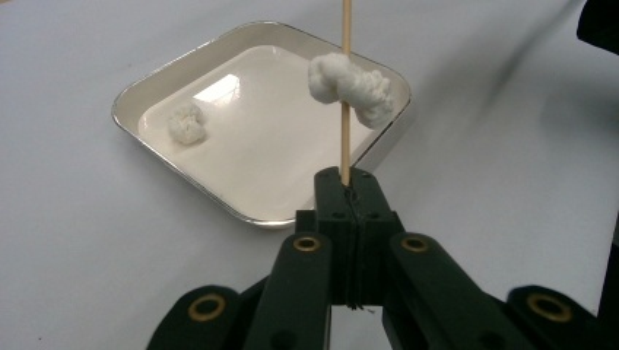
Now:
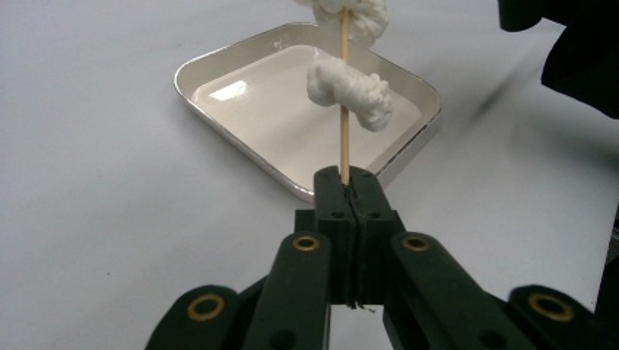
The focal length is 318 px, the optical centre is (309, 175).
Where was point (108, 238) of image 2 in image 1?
[44, 295]
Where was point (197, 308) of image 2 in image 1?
on the gripper
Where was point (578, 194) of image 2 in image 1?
[577, 178]
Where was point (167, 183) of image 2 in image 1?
[110, 223]
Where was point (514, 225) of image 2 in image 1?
[500, 225]
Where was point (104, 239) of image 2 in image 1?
[39, 297]
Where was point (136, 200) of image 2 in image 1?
[76, 247]
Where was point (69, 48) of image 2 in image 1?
[13, 85]
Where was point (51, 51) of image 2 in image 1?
out of view
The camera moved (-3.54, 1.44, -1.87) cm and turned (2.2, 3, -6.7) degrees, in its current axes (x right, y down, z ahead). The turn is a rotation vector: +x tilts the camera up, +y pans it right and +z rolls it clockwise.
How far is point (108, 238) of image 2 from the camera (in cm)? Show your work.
Same point in image 1: (44, 295)
Lens distortion: small
With the camera's turn undone = (44, 295) rotated by (-2.2, -3, 6.7) degrees = (-4, 280)
Parallax in x = -4 - 108 = -112 px
Pixels from centre = -4 - 309 = -313 px
Depth = (focal length · move right - pixels from centre · move ahead) / parallax = (318 · (-3.54) - (-313) · (-1.87)) / (-112) = (-1125.72 - 585.31) / (-112) = -1711.03 / (-112) = 15.3 cm
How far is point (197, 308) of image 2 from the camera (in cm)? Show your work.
Same point in image 1: it moves with the camera, so can't triangulate
Estimated depth ≈ 5.8 cm
